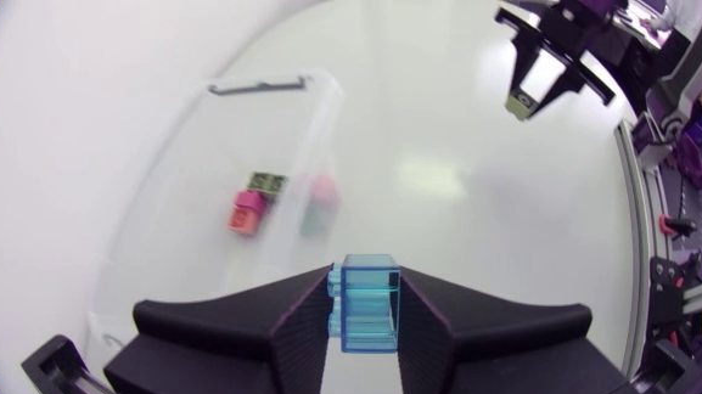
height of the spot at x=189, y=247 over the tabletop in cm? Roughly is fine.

0

